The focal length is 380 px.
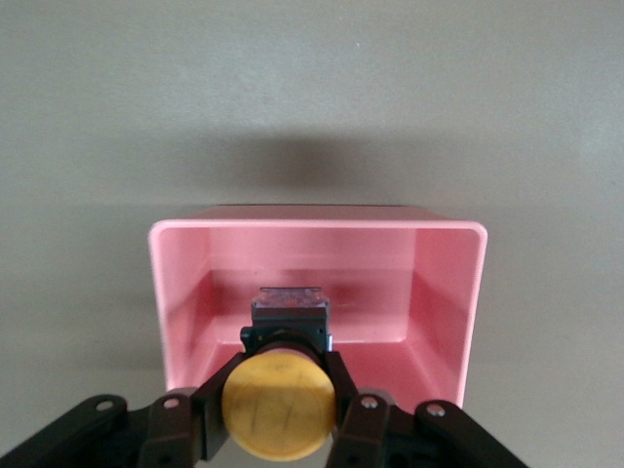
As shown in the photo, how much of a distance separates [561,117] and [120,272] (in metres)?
0.284

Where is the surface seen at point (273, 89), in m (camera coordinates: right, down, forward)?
(-0.023, -0.082, 0.211)

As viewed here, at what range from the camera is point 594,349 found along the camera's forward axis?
10.59 inches

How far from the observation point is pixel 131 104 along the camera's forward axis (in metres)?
0.208

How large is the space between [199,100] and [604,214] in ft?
0.858

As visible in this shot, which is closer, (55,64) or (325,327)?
(325,327)

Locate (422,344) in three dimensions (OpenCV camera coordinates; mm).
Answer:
(65, 66, 228)

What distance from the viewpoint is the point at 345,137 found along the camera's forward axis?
0.721 ft

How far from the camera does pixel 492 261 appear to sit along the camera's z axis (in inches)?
9.70

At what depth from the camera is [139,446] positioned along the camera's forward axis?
0.103m

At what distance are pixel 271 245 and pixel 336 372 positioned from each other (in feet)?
0.364

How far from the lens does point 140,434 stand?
0.104 m

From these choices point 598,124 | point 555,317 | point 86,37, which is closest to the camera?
point 86,37

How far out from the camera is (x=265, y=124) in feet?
0.706

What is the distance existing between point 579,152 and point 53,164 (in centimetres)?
31.4

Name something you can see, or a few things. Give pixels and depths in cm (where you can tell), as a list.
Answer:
- yellow button (279, 409): 12.3 cm
- pink-red box (313, 226)

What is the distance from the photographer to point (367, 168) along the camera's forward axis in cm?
22.5

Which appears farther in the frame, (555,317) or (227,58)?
(555,317)
